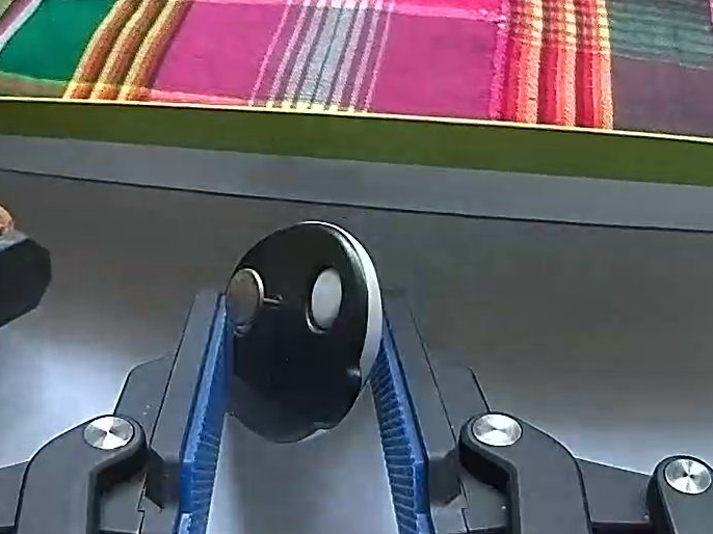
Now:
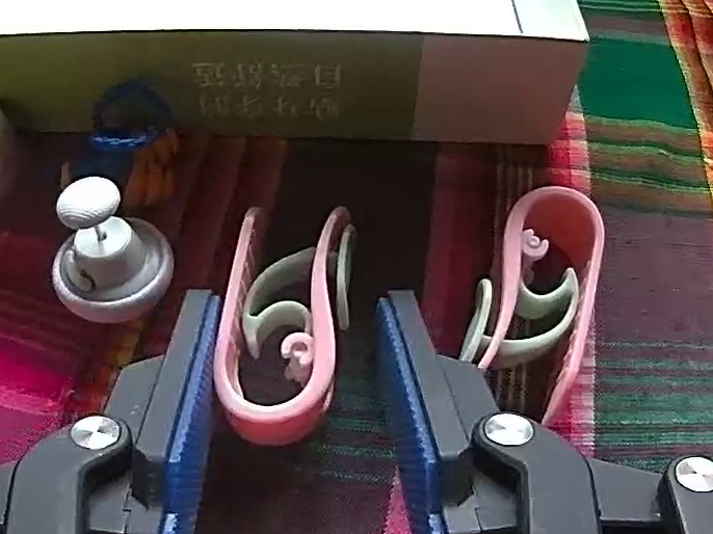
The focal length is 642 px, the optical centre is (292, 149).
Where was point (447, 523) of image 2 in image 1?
on the gripper
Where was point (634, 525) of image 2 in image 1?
on the gripper
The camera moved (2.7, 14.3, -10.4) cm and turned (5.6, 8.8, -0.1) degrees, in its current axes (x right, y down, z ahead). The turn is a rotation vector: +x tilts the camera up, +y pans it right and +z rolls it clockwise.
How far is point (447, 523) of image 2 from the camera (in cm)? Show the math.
In image 1: it moves with the camera, so can't triangulate
Estimated depth ≈ 6.6 cm
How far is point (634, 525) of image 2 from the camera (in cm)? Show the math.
In image 1: it moves with the camera, so can't triangulate
Estimated depth ≈ 6.1 cm
